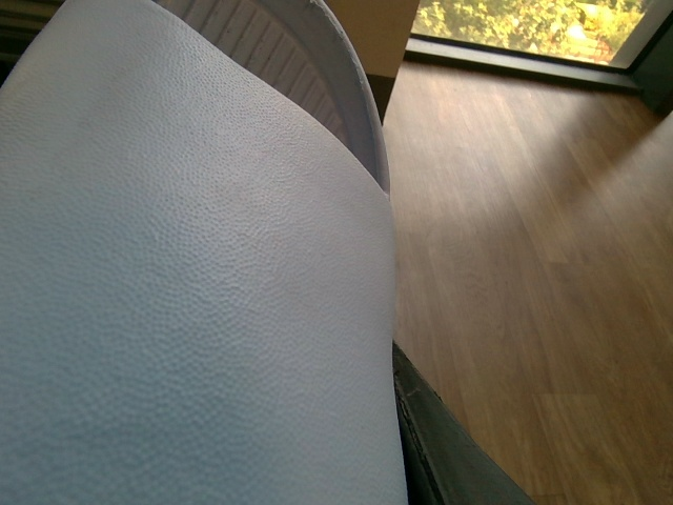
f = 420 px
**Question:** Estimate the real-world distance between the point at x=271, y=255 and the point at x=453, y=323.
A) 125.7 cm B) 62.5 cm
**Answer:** B

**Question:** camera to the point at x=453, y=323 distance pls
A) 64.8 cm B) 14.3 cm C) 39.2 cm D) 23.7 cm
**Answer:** A

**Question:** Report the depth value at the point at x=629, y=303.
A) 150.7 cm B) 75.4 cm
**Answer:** B

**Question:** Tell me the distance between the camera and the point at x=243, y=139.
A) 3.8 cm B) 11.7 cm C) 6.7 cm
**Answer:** C

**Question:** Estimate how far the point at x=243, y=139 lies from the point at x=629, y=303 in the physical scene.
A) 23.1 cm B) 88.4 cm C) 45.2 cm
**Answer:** B

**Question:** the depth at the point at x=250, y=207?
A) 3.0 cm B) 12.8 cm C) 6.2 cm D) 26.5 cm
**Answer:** C

